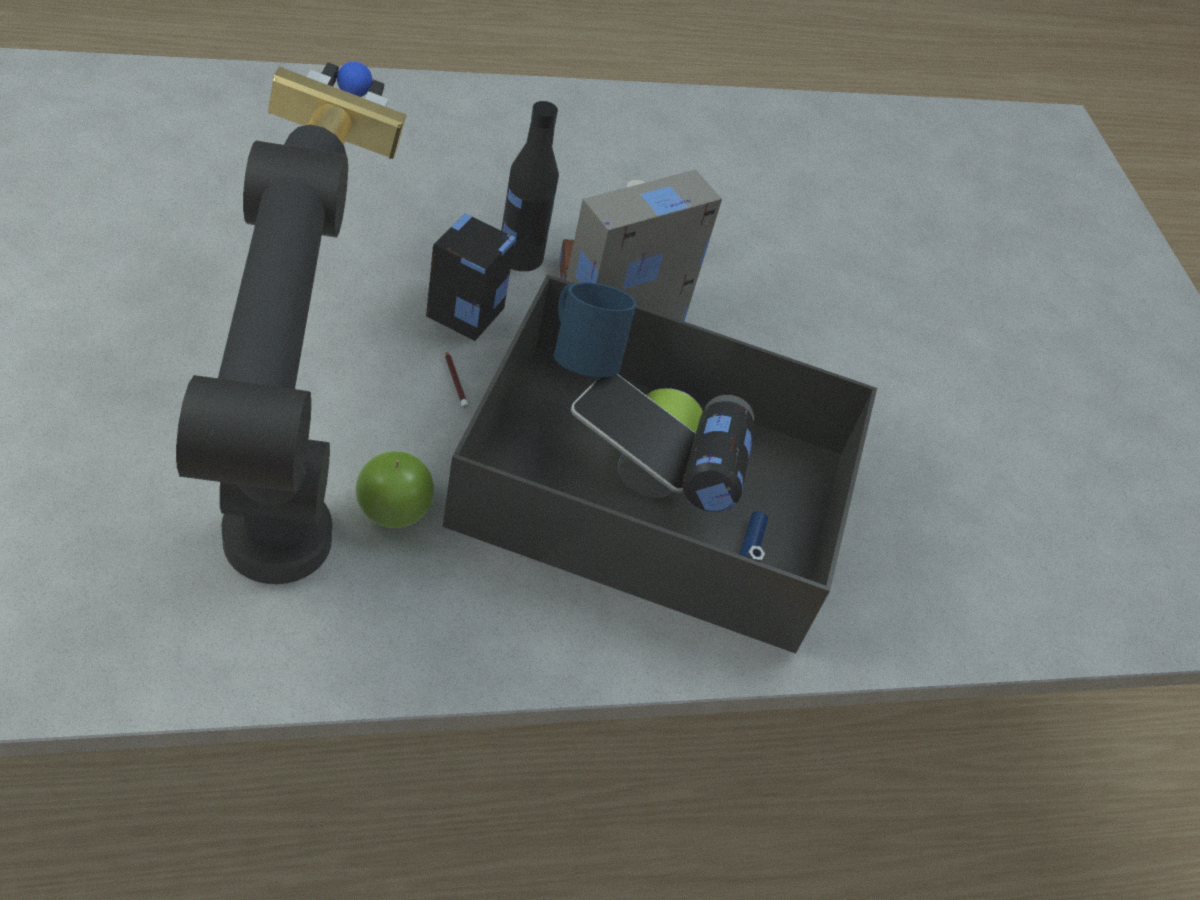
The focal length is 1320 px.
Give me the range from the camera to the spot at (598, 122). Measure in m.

Close to 1.93 m.

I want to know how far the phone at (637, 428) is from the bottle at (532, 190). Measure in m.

I'd say 0.35 m.

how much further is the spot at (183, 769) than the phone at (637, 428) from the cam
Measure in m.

0.46 m, approximately.

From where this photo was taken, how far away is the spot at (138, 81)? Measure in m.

1.81 m or so.

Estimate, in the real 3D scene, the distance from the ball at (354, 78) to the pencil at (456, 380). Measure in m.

They're about 0.36 m apart.

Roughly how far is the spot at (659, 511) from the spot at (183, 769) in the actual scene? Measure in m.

0.88 m

